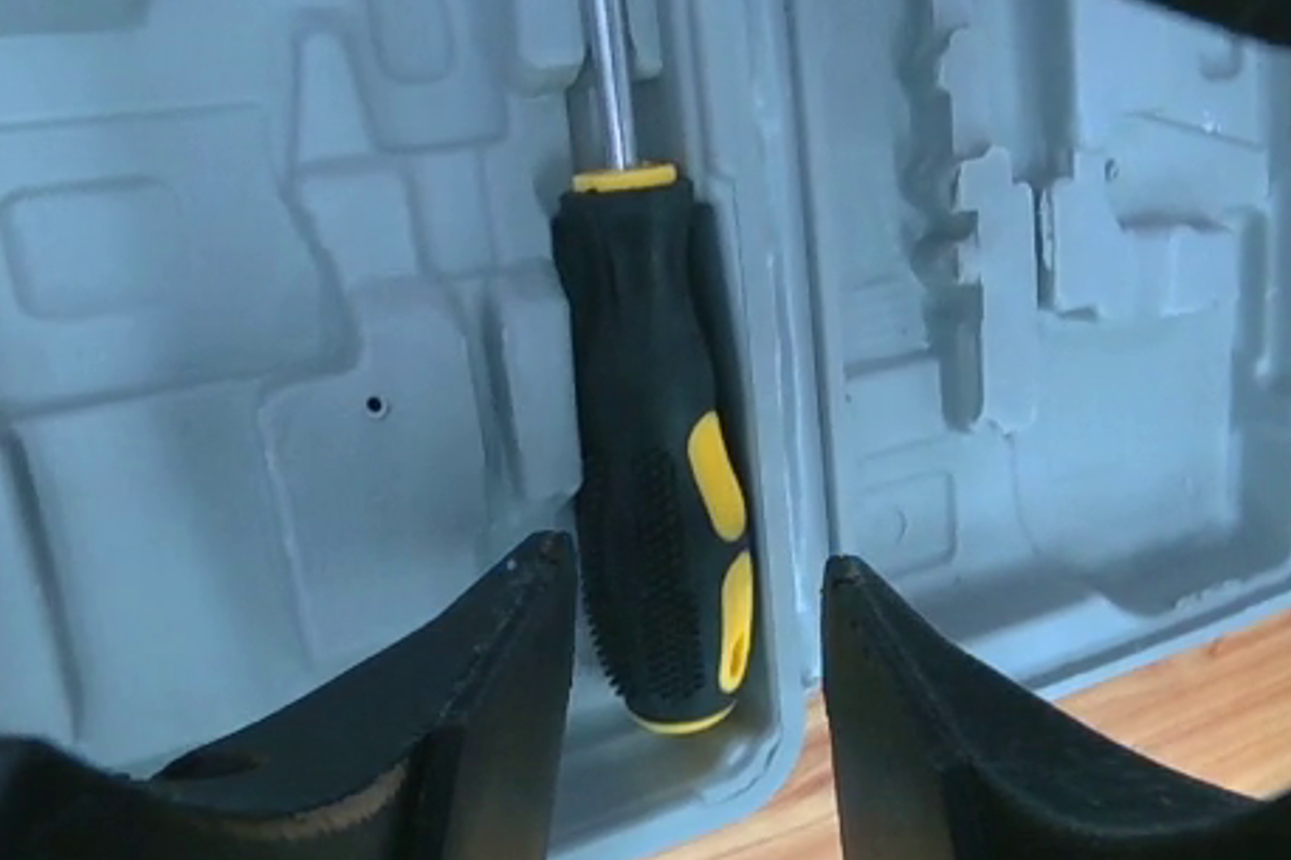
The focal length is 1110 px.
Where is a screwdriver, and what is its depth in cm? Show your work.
Pixel: (661, 506)
Endpoints: (554, 250), (715, 235)
Size in pixels = √((715 − 554)² + (250 − 235)²) = 162 px
Physical size ≈ 2.3 cm
Distance from the camera = focal length × physical size / size in pixels = 1110 × 2.3 / 162 = 15.8 cm
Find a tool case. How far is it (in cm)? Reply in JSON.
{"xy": [184, 49], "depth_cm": 13.6}
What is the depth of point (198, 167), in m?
0.14
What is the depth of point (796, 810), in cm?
21.0
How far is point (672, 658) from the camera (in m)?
0.16
